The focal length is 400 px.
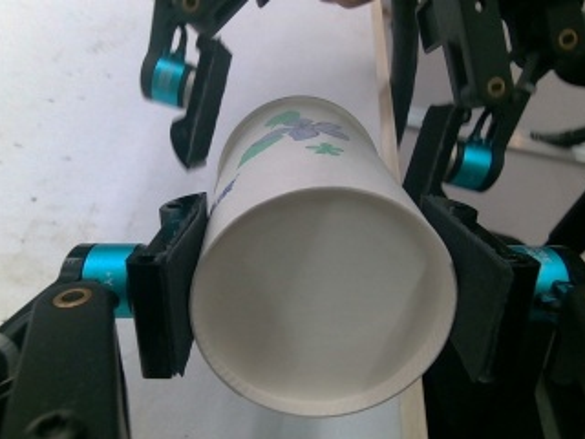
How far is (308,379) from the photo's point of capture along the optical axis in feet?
0.280

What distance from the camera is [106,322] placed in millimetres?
63

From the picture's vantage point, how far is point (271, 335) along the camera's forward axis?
0.273 feet

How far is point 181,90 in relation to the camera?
124mm

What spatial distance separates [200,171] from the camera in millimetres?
237

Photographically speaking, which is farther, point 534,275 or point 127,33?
point 127,33

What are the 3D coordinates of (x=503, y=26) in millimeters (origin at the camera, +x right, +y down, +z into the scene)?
(66, -60, 126)

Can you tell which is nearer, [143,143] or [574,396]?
[574,396]

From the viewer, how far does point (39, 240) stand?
20.0 centimetres

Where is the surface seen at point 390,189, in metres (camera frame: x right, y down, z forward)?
(0.020, -0.006, 0.081)

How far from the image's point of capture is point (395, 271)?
81mm

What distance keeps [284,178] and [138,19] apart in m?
0.310

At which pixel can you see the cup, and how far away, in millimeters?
(320, 266), 80 millimeters

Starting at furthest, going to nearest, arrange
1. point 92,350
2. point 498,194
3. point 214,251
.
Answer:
point 498,194 → point 214,251 → point 92,350

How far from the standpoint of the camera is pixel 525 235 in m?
0.976

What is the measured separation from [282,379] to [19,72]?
0.971ft

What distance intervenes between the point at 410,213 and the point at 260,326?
3.8cm

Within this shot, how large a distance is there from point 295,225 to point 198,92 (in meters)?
0.070
